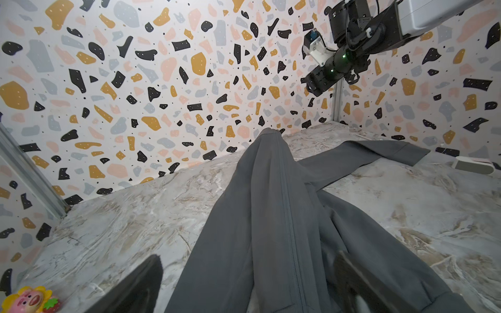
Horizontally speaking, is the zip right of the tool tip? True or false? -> True
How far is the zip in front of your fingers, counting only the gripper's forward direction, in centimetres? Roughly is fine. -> 11
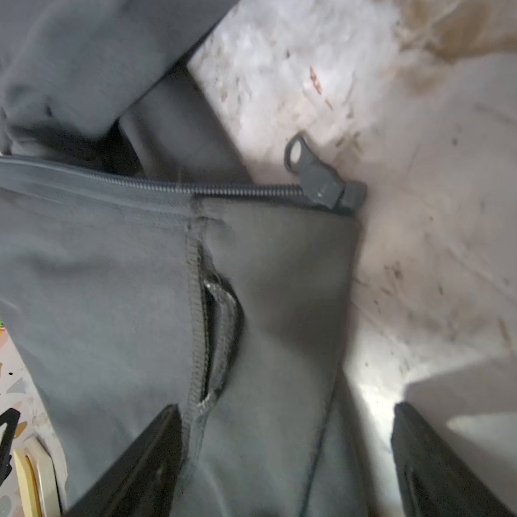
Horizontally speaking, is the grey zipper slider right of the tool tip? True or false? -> True
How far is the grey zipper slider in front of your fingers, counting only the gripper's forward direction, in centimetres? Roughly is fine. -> 3
